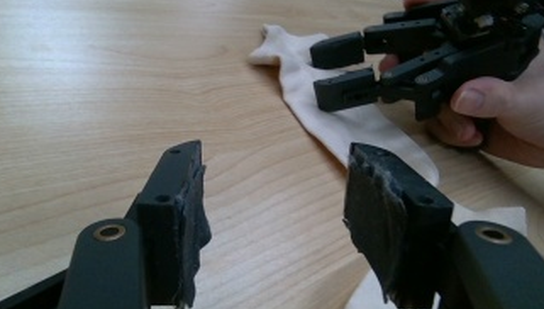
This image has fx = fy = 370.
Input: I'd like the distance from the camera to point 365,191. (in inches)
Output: 3.8
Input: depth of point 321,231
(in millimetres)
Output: 190
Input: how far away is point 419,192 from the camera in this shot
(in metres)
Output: 0.079
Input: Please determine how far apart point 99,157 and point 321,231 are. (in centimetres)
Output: 11.4
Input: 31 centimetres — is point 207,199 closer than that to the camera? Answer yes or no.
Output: yes
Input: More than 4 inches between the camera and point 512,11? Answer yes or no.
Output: yes
